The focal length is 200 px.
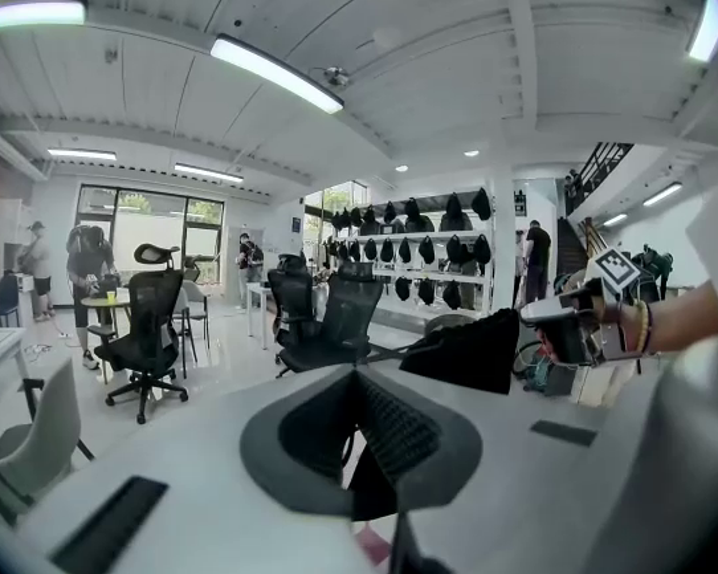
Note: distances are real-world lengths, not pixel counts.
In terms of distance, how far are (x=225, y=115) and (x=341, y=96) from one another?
148.3 centimetres

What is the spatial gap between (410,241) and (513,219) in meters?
1.20

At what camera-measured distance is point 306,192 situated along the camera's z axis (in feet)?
13.16

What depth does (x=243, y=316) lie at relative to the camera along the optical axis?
3.46 meters

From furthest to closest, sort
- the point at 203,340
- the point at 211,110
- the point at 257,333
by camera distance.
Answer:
1. the point at 257,333
2. the point at 203,340
3. the point at 211,110

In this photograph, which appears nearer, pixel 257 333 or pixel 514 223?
pixel 514 223

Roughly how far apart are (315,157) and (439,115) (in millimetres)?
2053

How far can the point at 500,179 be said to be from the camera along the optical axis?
1805 mm

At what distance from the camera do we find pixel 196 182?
3.21m

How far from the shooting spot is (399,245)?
7.269 feet

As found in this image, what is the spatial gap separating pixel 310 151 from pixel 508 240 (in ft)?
10.10

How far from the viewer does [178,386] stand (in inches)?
44.87

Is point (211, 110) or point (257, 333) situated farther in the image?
point (257, 333)

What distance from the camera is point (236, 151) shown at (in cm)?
252.8

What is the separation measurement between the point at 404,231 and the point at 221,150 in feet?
10.26

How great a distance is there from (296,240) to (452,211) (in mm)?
4427

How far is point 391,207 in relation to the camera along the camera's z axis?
2122mm

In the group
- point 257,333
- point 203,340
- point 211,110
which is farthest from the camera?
point 257,333

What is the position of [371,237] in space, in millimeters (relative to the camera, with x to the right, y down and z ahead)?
(153, -583, 2323)

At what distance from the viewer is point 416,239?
204.0cm

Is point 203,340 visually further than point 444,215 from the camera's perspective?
Yes

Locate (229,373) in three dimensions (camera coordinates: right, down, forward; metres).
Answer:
(-1.248, 0.871, 1.686)

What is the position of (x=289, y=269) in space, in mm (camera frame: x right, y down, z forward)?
(-570, -137, 1575)
